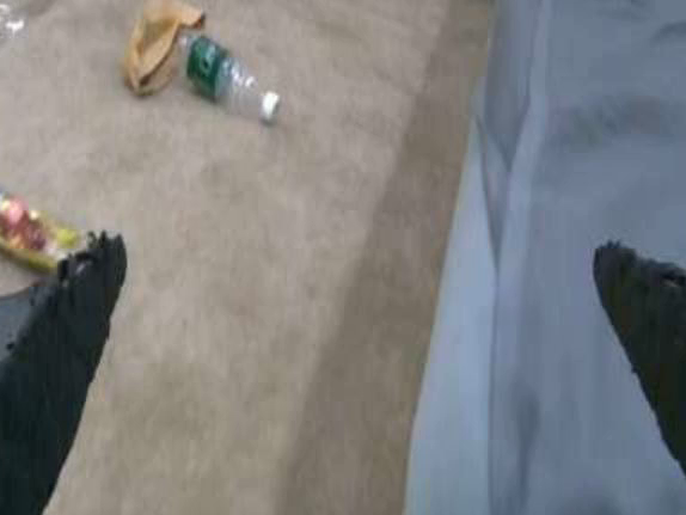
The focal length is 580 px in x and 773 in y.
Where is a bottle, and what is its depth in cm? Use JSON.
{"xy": [218, 77], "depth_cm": 89.9}
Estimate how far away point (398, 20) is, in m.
1.311
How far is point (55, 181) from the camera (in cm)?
73.2
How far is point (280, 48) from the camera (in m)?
1.106
